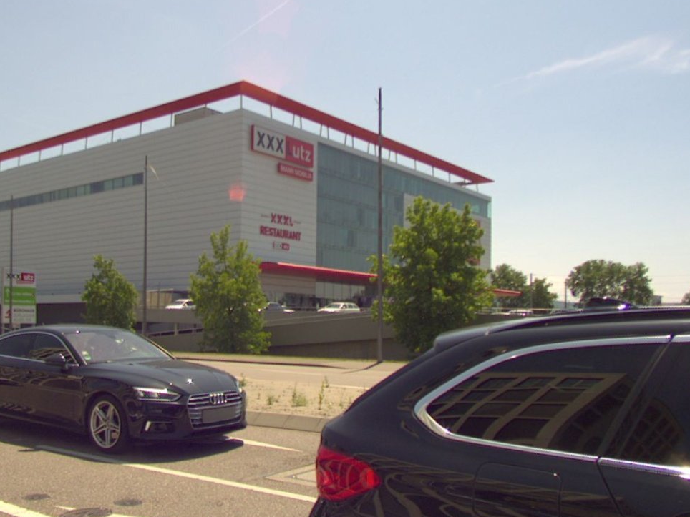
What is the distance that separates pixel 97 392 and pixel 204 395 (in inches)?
47.9

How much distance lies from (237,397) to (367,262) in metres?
29.4

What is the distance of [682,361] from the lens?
7.55 ft

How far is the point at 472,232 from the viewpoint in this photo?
34684mm

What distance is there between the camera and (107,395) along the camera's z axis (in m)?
7.60

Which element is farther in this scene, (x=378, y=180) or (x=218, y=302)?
(x=218, y=302)

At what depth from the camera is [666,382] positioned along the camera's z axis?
2.30 m

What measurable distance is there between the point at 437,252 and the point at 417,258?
1.50 meters

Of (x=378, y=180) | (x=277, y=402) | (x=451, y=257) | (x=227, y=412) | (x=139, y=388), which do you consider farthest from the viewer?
(x=451, y=257)

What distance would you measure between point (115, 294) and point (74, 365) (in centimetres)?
4217

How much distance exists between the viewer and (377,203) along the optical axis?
31647 mm

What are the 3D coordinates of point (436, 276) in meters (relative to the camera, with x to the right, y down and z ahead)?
(4.04, 0.84, 34.18)

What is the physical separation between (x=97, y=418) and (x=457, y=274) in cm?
2813

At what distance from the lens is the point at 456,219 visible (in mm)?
35776

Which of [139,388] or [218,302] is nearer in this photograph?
[139,388]

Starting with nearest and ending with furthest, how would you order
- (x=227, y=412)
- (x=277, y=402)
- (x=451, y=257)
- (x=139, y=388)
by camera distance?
(x=139, y=388), (x=227, y=412), (x=277, y=402), (x=451, y=257)

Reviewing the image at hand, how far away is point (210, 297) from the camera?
43202mm

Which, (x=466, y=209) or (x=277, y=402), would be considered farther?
(x=466, y=209)

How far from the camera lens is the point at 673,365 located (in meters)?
2.28

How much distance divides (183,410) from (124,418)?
0.63 m

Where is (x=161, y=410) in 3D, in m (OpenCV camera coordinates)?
(-1.89, 1.53, 7.16)

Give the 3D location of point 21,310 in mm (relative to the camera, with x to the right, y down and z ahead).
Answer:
(-25148, 3848, 52398)

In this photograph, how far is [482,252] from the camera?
34.6 m
